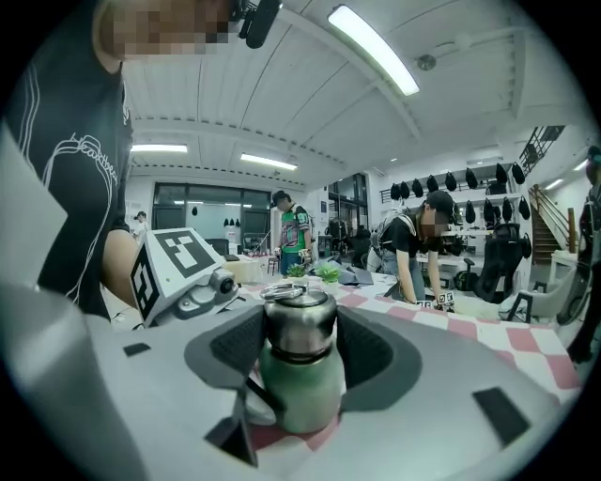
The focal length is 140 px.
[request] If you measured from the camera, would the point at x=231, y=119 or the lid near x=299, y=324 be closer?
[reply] the lid near x=299, y=324
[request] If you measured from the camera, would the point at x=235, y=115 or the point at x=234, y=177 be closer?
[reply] the point at x=235, y=115
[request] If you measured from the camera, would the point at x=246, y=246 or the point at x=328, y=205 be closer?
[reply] the point at x=246, y=246
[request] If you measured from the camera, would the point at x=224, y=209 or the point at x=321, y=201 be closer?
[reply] the point at x=224, y=209
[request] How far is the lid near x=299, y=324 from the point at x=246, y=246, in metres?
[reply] 4.35 m
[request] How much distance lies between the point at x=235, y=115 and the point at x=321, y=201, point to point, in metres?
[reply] 4.10 m
